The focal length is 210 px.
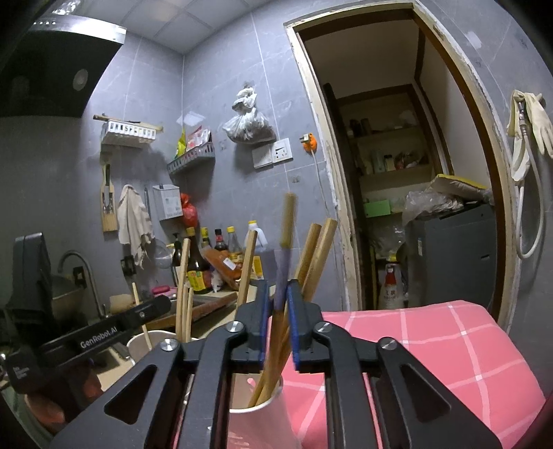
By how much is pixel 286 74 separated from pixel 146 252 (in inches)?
38.36

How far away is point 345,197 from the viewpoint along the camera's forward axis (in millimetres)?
733

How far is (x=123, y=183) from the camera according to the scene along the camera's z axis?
746mm

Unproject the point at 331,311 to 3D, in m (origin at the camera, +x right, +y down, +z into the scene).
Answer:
(0.225, 0.316, 0.773)

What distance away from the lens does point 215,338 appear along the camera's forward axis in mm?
71

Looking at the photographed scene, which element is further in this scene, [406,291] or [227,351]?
[406,291]

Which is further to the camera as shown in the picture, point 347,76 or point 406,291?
point 347,76

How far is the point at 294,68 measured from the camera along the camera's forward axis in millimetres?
728

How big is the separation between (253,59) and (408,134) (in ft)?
5.176

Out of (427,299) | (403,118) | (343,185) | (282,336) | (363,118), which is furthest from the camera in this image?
(363,118)

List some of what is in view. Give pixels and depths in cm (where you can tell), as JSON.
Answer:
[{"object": "pink checked cloth", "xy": [431, 345], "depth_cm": 22.0}, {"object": "blurred chopstick", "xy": [287, 221]}, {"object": "white paper cup", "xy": [262, 425]}]

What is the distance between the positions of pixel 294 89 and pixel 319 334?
0.919 meters

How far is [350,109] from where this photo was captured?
1798 millimetres

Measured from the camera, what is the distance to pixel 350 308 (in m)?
0.744

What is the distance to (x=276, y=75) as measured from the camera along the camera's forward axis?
0.768 m

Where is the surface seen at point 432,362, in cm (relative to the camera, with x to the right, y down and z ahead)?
(21.8, 18.2, 18.8)

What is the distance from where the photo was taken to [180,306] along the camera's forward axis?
0.203 metres

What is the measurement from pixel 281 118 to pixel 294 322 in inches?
33.84
